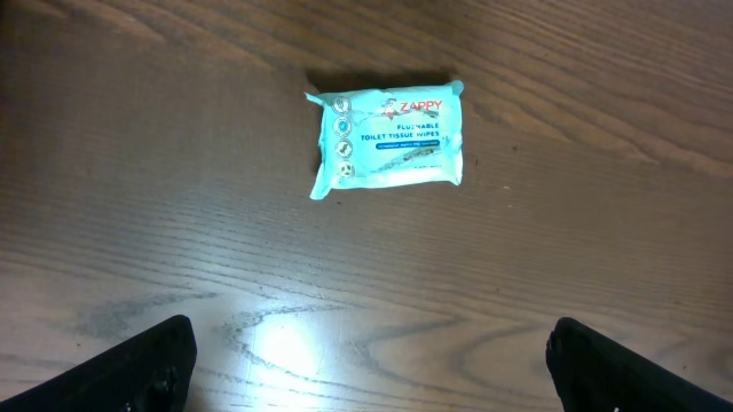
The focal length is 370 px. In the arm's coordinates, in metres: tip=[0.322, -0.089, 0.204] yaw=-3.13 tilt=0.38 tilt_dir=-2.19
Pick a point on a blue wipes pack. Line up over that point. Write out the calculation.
Blue wipes pack: at (391, 142)
Going straight down, the gripper lands at: (306, 209)
Error right in the picture ≈ 0.061 m
Error up in the picture ≈ 0.054 m
Picture right, in the arm's axes = (cos(yaw), sin(yaw)) = (cos(-3.13), sin(-3.13)) = (-1.000, -0.012)
Picture up, in the arm's axes = (-sin(yaw), cos(yaw)) = (0.012, -1.000)
Move = error right × picture right + error up × picture up = 0.061 × (-1.000, -0.012) + 0.054 × (0.012, -1.000) = (-0.060, -0.055) m
Target = tip + move = (0.322, -0.089) + (-0.060, -0.055) = (0.262, -0.144) m
Length of the move = √((-0.060)² + (-0.055)²) = 0.081 m
Lined up to begin with (within 0.02 m)? 0.081 ≥ 0.02, so no
